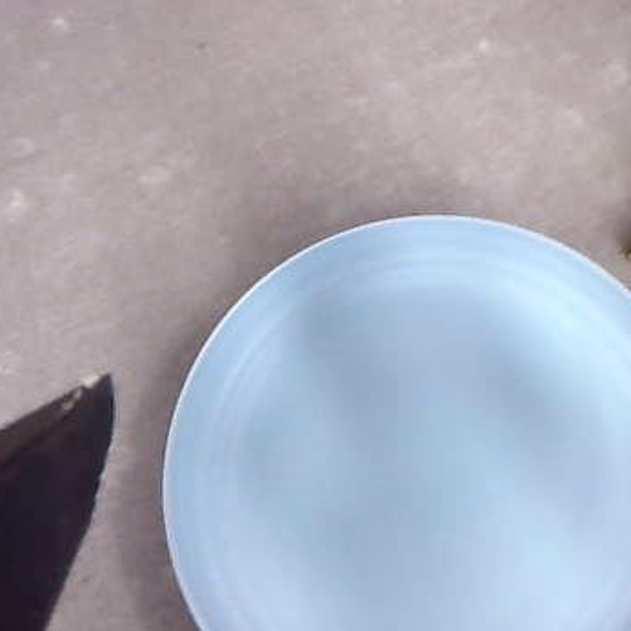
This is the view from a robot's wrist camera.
Straight-line range from the fingertips to the plate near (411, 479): 20.2 cm.
